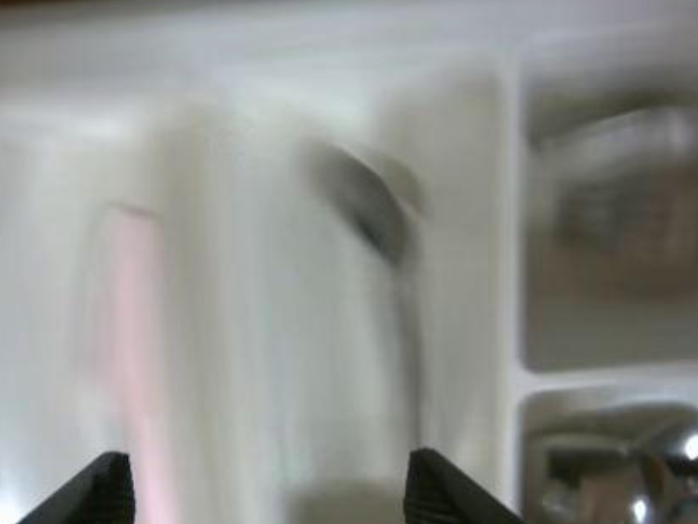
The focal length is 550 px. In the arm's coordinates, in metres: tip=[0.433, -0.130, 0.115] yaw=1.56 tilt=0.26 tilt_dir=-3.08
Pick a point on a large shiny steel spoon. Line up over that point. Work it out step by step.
Large shiny steel spoon: pixel (352, 185)
Going straight down, the gripper lands at: (275, 311)
Error right in the image ≈ 0.027 m
Error up in the image ≈ 0.048 m
Image right, in the arm's axes = (cos(yaw), sin(yaw)) = (cos(1.56), sin(1.56)) = (0.011, 1.000)
Image up, in the arm's axes = (-sin(yaw), cos(yaw)) = (-1.000, 0.011)
Move = error right × image right + error up × image up = 0.027 × (0.011, 1.000) + 0.048 × (-1.000, 0.011) = (-0.048, 0.028) m
New position = tip + move = (0.433, -0.130) + (-0.048, 0.028) = (0.385, -0.102) m
Distance to move = √((-0.048)² + 0.028²) = 0.056 m
Lined up already (within 0.02 m)? 0.056 ≥ 0.02, so no
